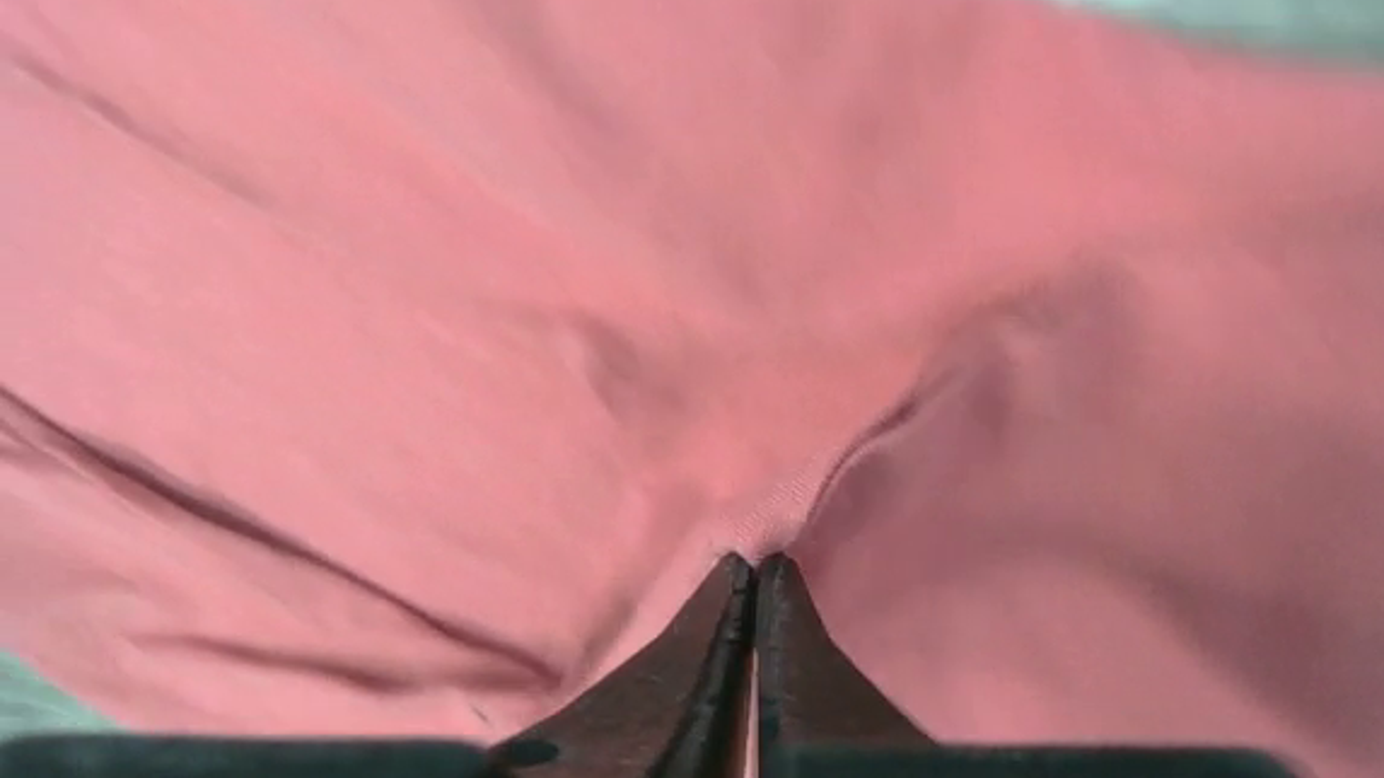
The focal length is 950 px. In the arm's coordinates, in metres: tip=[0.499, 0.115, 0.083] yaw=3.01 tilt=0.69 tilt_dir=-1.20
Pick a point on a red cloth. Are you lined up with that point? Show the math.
Red cloth: pixel (486, 247)
Spot straight below the gripper: (876, 469)
Offset right in the image ~ -0.095 m
Offset up in the image ~ 0.044 m
Image right, in the arm's axes = (cos(yaw), sin(yaw)) = (cos(3.01), sin(3.01)) = (-0.991, 0.131)
Image up, in the arm's axes = (-sin(yaw), cos(yaw)) = (-0.131, -0.991)
Move = offset right * image right + offset up * image up = -0.095 * (-0.991, 0.131) + 0.044 * (-0.131, -0.991) = (0.088, -0.056) m
Target = tip + move = (0.499, 0.115) + (0.088, -0.056) = (0.587, 0.059) m
Length of the move = sqrt(0.088**2 + (-0.056)**2) = 0.104 m
Lined up (within 0.02 m)? 0.104 >= 0.02, so no
